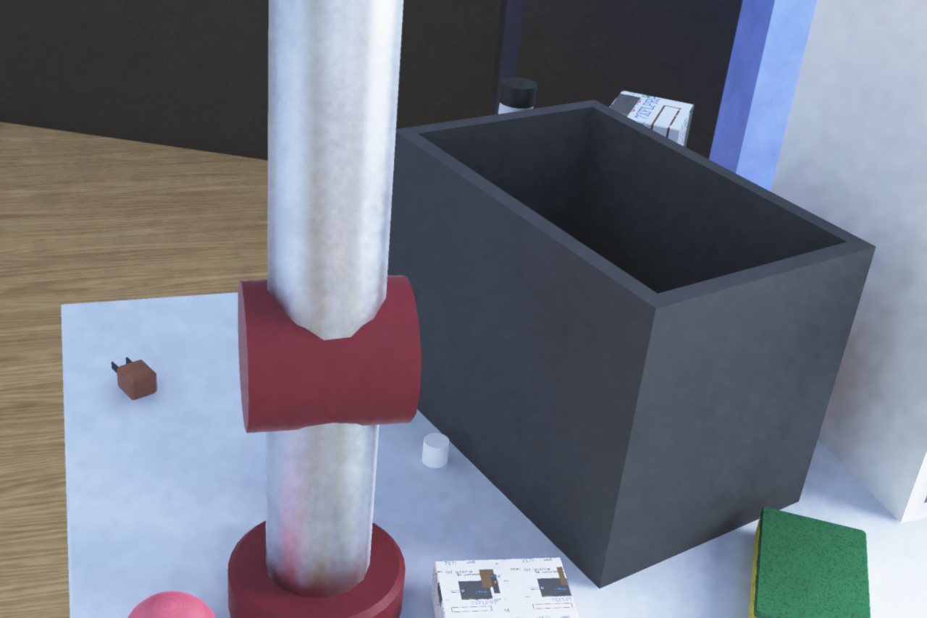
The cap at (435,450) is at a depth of 34.1 inches.
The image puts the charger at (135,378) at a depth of 35.7 inches.
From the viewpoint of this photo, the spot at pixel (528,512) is 32.7 inches away.
